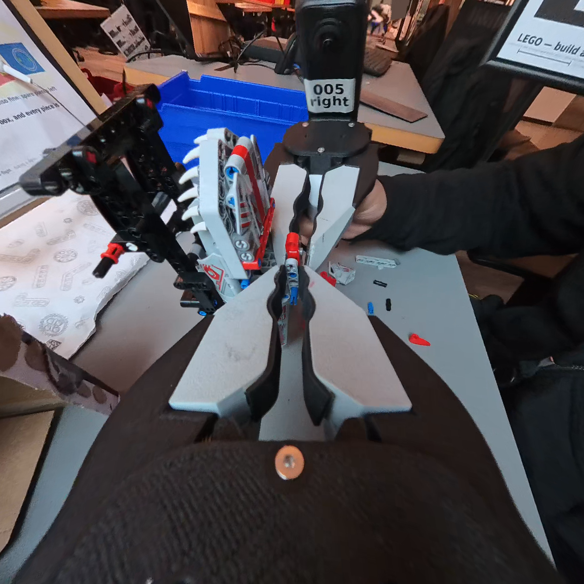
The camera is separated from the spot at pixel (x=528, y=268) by 433 millimetres.
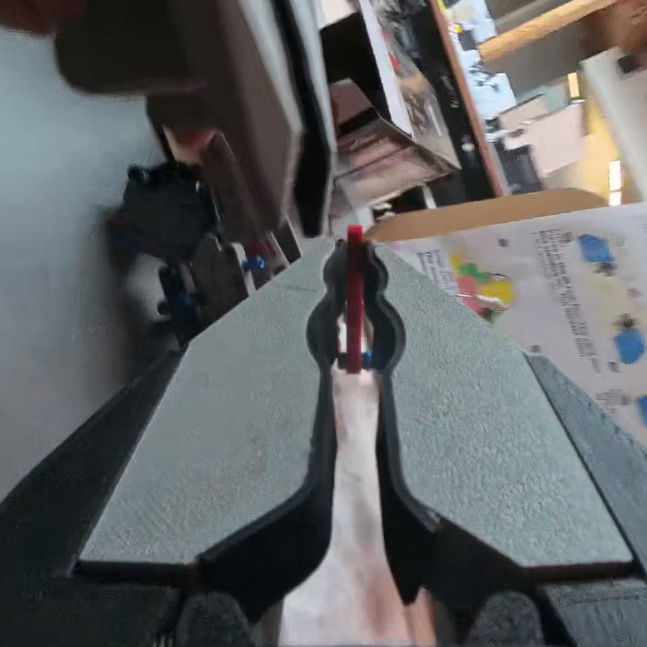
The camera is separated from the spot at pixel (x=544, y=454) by 77 millimetres.
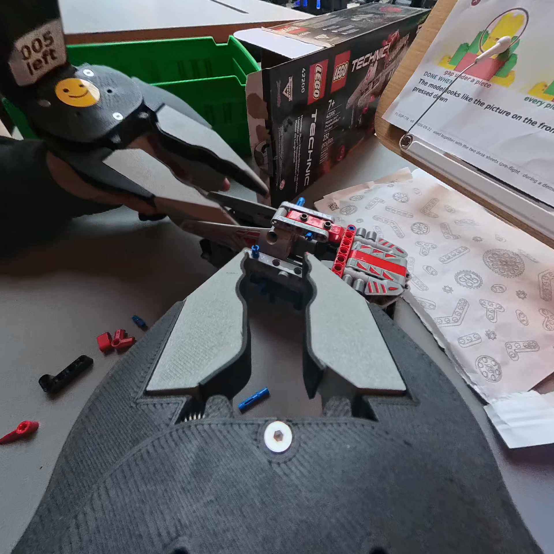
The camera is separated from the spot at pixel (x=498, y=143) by 200 millimetres.
